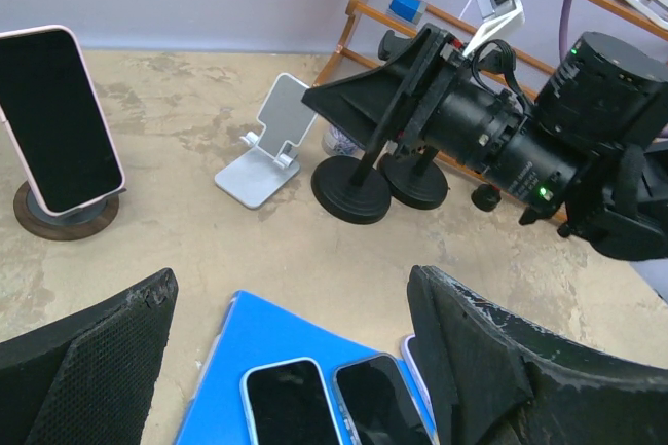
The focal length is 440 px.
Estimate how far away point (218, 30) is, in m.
0.716
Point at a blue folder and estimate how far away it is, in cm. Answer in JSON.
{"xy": [264, 336], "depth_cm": 41.5}
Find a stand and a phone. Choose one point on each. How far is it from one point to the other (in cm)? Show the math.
Stand: at (415, 177), depth ≈ 64.8 cm
Phone: at (28, 60), depth ≈ 34.1 cm
Offset across the image ≈ 37.3 cm
Depth offset = 64.8 - 34.1 = 30.7 cm
Distance = sqrt(offset across the image^2 + depth offset^2) = sqrt(37.3^2 + 30.7^2) = 48.3 cm
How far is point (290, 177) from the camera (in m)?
0.577
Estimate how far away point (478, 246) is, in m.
0.623
